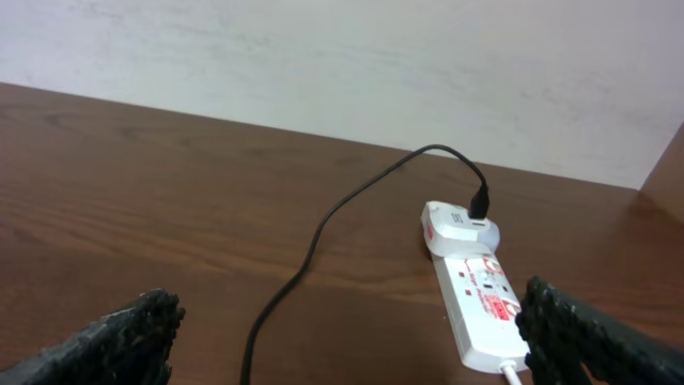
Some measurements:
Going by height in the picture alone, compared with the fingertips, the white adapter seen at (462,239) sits higher.
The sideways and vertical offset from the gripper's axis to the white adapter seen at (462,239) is 118 mm right and 111 mm down.
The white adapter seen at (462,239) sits 269 mm from the gripper's fingertips.
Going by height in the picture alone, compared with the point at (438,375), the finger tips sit higher.
